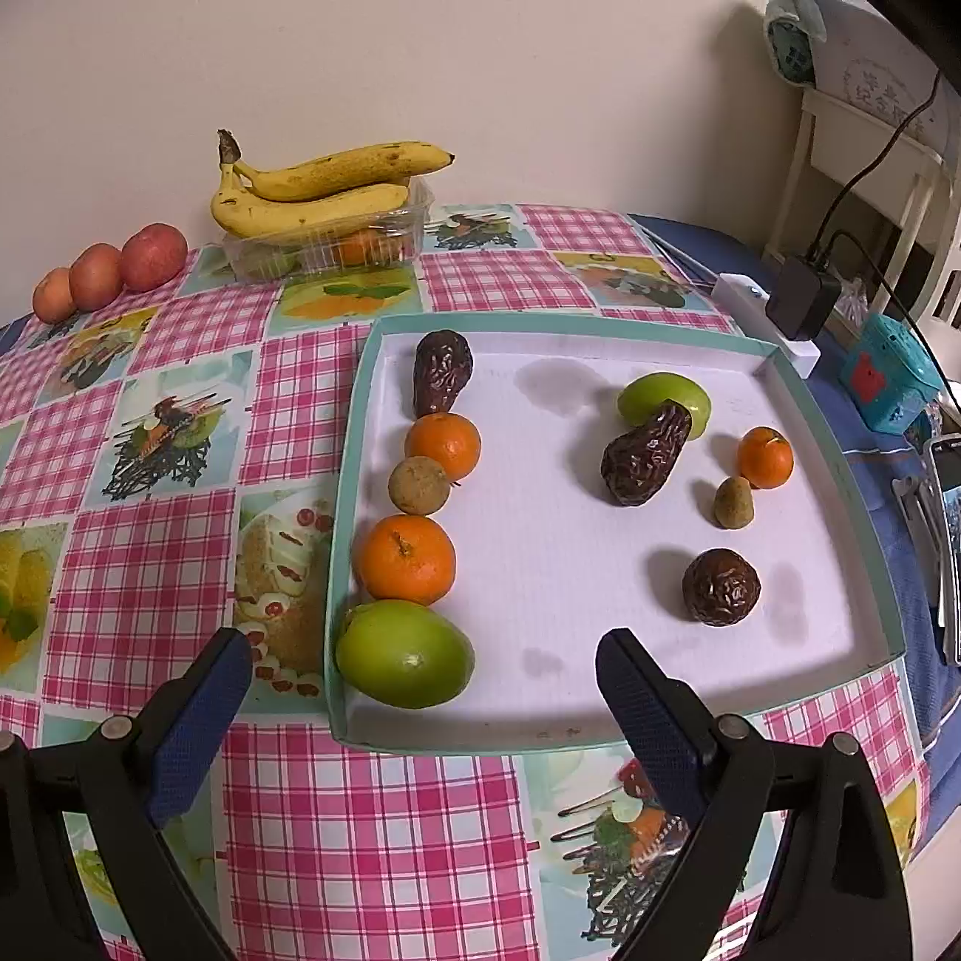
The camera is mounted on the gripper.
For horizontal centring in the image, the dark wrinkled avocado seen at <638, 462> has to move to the left.
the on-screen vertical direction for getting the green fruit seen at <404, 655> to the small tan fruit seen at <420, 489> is up
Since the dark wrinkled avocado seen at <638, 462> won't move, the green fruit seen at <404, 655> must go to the right in the image to meet it.
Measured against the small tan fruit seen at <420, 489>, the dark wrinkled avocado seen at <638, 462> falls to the right in the image.
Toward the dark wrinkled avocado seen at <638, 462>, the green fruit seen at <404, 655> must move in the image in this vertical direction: up.
